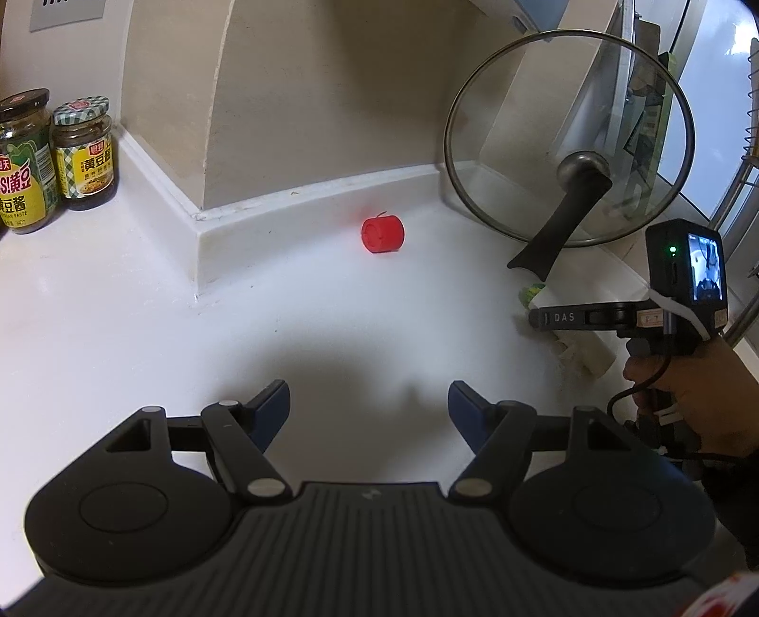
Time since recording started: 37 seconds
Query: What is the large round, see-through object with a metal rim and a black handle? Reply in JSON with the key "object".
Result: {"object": "glass pan lid"}
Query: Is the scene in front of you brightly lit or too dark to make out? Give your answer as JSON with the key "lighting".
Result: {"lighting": "brightly lit"}
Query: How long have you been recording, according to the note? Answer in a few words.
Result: 37 seconds
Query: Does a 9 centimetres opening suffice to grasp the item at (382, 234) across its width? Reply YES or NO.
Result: YES
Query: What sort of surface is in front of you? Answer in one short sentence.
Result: It is a smooth white countertop with a raised edge along the wall.
